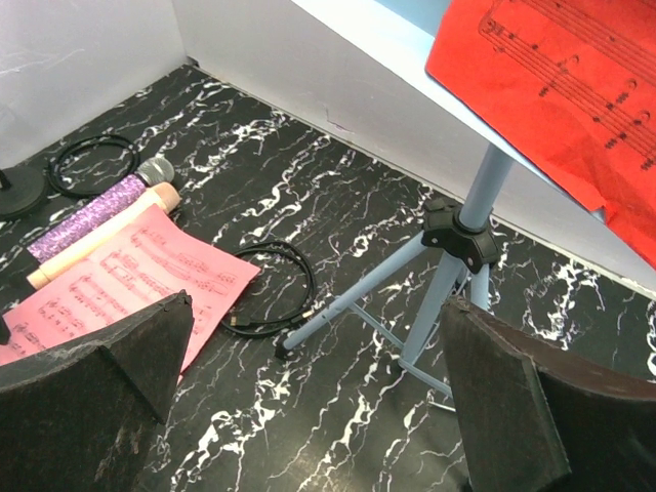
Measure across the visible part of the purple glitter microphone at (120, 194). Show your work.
Actual size ≈ 23.4 cm
Edges: (31, 253), (169, 163)
Apparent size = sqrt((169 - 31)^2 + (253 - 163)^2) = 165 px
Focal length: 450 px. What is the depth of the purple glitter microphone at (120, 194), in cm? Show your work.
Depth = focal length * actual size / apparent size = 450 * 23.4 / 165 = 63.8 cm
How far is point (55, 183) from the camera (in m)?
0.725
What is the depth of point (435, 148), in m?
0.747
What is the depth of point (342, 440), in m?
0.521
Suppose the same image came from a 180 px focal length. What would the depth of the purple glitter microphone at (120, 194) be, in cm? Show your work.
Depth = focal length * actual size / apparent size = 180 * 23.4 / 165 = 25.5 cm
